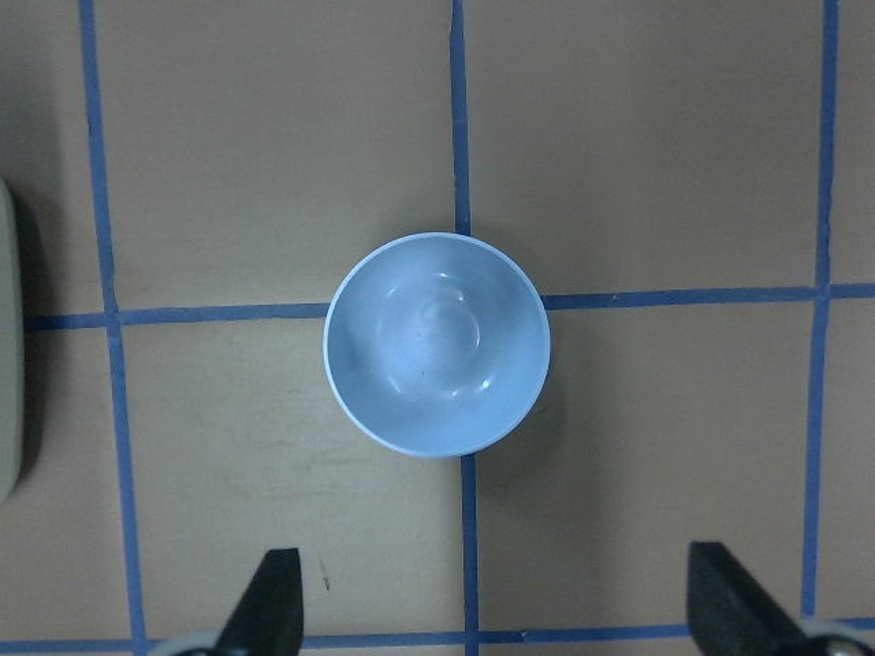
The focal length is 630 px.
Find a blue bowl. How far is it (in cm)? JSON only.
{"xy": [435, 345], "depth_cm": 43.1}
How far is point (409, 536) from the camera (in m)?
0.45
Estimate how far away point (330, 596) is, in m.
0.45
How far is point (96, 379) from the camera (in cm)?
43.5
